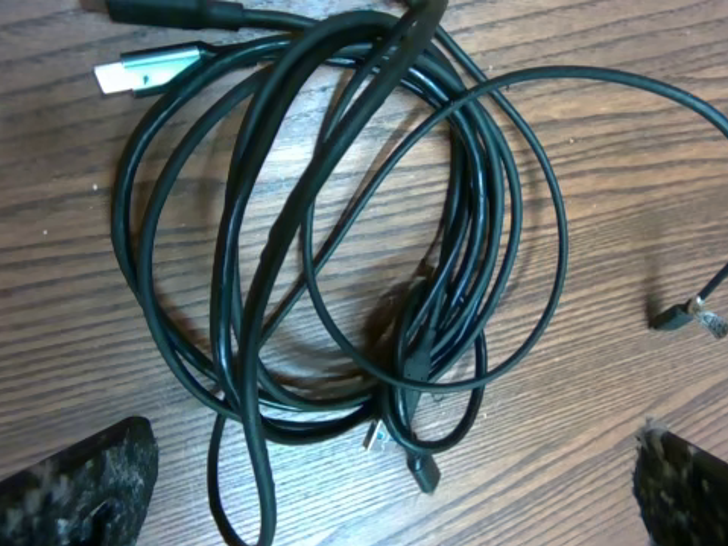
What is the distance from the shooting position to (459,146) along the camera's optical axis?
177mm

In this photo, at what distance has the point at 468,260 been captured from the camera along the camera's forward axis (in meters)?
0.183

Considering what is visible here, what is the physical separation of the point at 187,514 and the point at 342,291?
0.105 m

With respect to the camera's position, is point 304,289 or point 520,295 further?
point 520,295

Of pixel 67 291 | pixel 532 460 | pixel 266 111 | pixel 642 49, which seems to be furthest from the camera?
pixel 532 460

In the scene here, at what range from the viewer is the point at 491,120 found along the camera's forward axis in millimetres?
166

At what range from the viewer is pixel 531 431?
0.762 feet

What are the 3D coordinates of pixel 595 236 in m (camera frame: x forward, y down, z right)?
(0.209, -0.016, 0.101)

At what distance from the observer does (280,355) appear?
18.5 centimetres

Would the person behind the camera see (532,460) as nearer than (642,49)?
No

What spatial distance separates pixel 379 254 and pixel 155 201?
0.250ft

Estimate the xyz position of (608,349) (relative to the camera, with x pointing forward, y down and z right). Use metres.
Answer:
(0.231, 0.037, 0.119)

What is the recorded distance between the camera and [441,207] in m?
0.185

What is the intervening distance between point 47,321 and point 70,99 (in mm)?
67

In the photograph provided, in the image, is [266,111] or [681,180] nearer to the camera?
[266,111]

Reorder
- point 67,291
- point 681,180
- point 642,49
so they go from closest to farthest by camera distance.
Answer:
1. point 67,291
2. point 642,49
3. point 681,180

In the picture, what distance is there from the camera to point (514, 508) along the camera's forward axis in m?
0.245

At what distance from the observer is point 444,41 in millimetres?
164

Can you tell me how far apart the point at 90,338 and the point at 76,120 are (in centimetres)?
6.7

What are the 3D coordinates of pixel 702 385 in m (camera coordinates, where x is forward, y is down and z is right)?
(0.260, 0.063, 0.190)

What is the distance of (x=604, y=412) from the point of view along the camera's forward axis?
243 millimetres

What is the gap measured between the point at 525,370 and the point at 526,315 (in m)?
0.027

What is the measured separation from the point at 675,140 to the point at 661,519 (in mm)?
181
